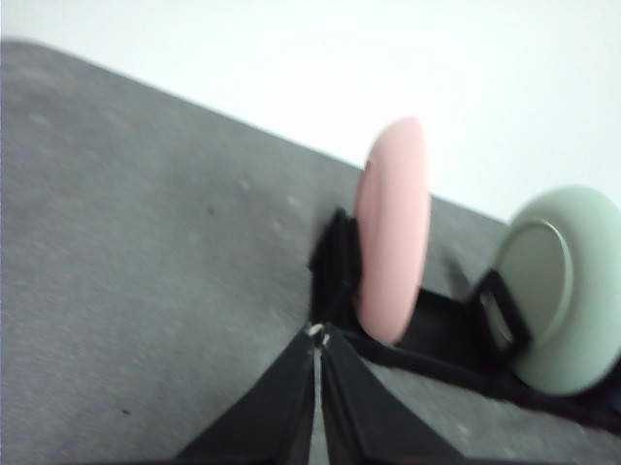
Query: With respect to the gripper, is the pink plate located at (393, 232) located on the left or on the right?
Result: right
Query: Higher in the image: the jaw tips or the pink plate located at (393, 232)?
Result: the pink plate located at (393, 232)
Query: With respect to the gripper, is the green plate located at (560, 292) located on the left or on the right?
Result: right
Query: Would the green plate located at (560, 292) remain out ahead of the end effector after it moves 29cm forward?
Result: no
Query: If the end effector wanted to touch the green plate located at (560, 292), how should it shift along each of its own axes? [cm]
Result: right by 19.9, down by 10.3, forward by 22.1
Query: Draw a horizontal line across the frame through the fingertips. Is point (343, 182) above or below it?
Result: above
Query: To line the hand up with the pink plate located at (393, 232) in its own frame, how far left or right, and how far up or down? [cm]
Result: right by 5.4, down by 4.1
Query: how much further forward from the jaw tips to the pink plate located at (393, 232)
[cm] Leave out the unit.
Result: 19.5
